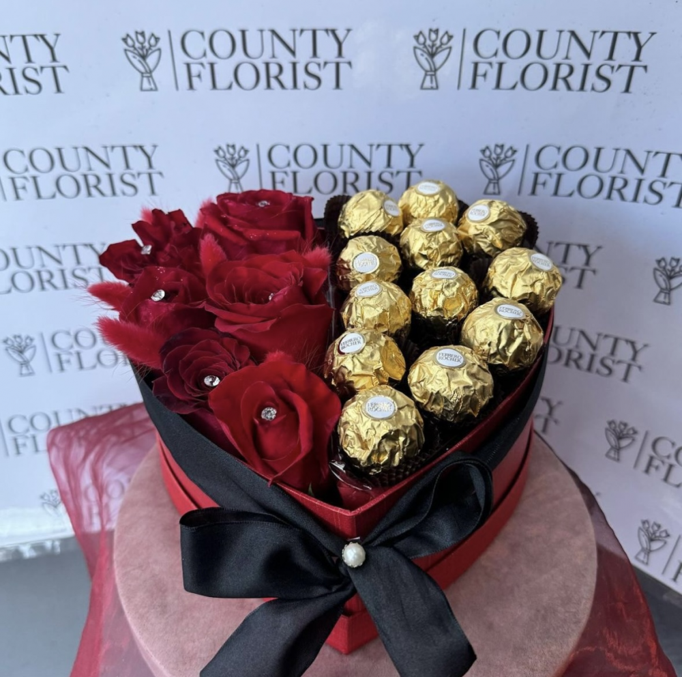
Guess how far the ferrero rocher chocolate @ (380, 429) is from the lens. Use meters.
0.353 m

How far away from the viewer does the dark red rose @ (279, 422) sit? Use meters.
0.354 m

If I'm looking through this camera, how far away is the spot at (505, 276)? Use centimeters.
41.5 cm

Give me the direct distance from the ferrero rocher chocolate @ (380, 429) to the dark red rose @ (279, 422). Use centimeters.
3.7 cm

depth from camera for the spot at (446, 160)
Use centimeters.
50.8 cm

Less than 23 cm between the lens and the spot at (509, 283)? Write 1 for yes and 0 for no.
0

